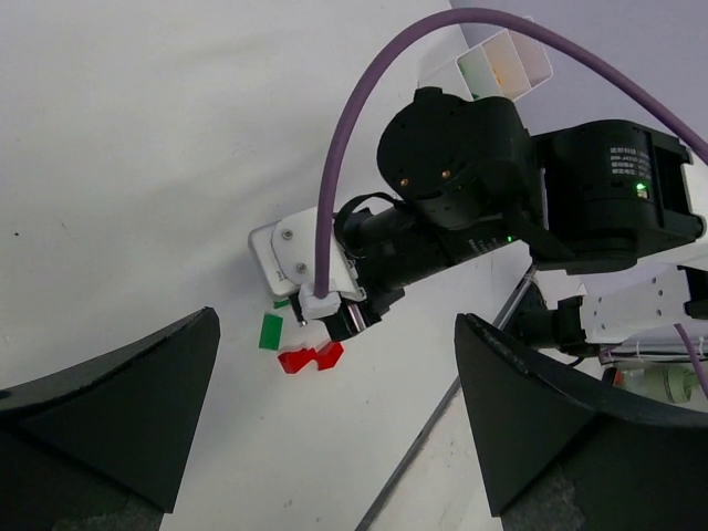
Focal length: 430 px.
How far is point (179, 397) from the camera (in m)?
0.118
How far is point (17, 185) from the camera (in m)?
0.294
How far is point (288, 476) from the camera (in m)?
0.398
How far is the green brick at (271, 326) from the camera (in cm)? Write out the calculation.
Real size ≈ 3.1 cm
Edges: (268, 348), (274, 315)
Size in pixels = sqrt((274 - 268)^2 + (348 - 315)^2) = 34 px
Distance from the camera = focal length * real size / size in pixels = 430 * 3.1 / 34 = 39.2 cm
